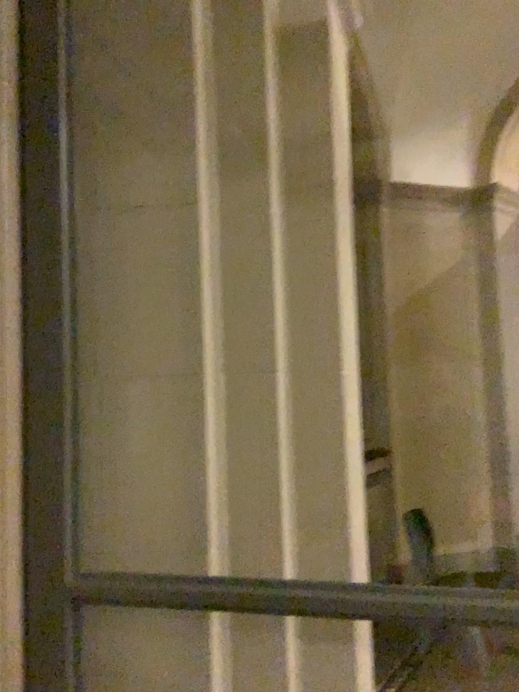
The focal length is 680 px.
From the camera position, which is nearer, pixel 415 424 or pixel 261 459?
pixel 415 424

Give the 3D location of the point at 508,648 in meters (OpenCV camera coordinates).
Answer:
(1.40, 1.70, 3.93)

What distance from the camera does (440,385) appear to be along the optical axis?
1628 mm

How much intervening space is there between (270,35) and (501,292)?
3.83 feet

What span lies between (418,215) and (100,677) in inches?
61.0

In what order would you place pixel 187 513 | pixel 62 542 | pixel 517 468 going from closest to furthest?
pixel 517 468 < pixel 62 542 < pixel 187 513

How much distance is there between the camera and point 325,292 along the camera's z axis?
2.28 metres

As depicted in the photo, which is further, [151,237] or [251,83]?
[251,83]

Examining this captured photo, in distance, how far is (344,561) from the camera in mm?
2198

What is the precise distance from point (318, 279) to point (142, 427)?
757 millimetres

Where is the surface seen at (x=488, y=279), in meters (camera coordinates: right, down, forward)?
(0.53, -0.15, 1.59)

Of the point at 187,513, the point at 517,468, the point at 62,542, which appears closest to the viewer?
the point at 517,468

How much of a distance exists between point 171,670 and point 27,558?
1.75ft

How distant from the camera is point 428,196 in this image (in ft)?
5.29

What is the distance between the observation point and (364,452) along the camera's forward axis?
2.15m

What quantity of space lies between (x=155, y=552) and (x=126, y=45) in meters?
1.53

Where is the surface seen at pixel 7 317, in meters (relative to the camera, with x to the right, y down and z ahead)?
(-0.64, -0.07, 1.72)

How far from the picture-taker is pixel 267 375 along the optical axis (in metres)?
2.12

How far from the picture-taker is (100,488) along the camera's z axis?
6.45 ft

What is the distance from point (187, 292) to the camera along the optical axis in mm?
2009

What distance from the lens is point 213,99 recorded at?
209 centimetres

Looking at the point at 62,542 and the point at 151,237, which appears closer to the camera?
the point at 62,542

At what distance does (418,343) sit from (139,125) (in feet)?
3.55
